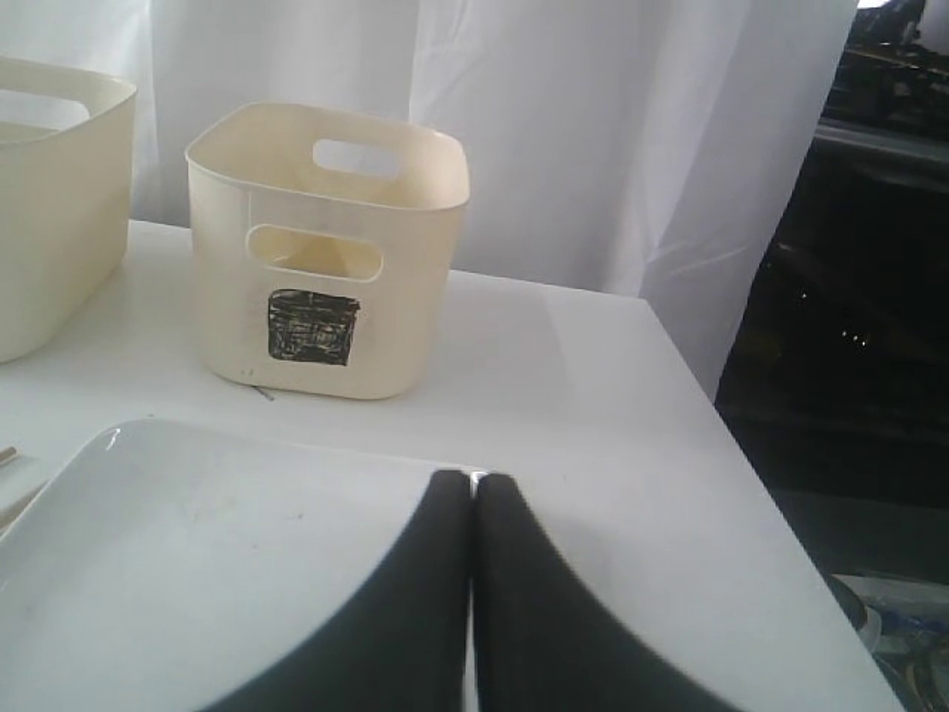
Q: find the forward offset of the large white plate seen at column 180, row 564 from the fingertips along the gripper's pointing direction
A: 20.5 centimeters
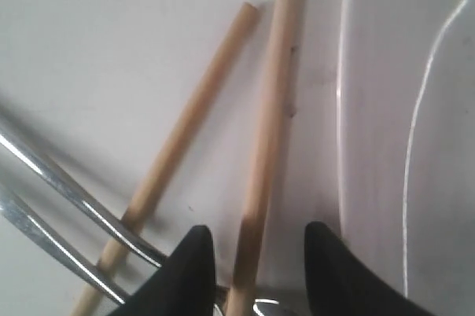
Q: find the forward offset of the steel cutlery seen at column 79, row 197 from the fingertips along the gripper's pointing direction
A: 2.9 centimeters
